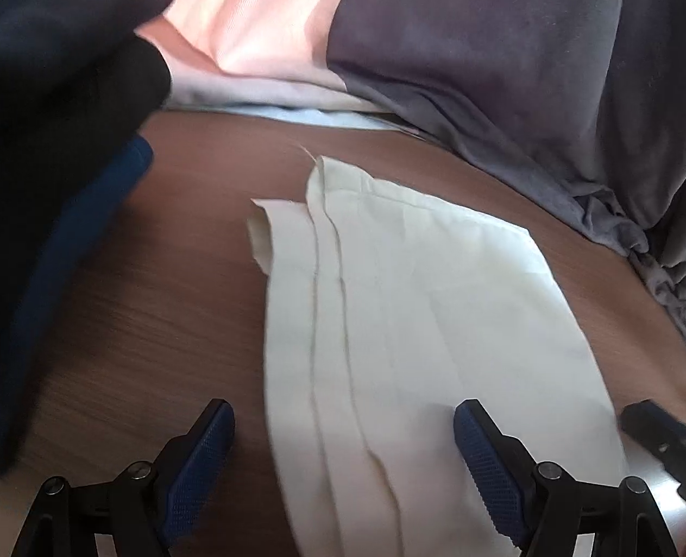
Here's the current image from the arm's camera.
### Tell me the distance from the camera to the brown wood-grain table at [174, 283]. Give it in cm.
16.1

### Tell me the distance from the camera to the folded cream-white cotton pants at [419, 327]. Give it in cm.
16.3

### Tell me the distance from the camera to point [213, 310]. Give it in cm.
15.8

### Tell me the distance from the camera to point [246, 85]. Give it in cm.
26.2

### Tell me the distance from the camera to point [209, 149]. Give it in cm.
23.2

